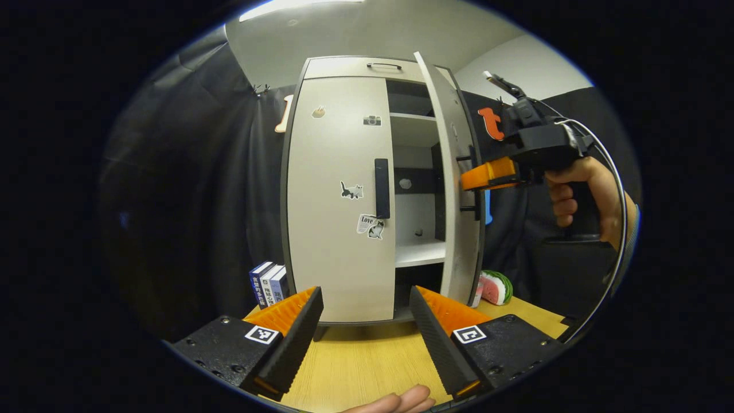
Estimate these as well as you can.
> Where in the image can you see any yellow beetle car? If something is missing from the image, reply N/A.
N/A
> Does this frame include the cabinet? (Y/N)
Y
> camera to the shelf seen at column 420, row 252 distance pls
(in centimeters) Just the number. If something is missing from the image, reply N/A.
51.2
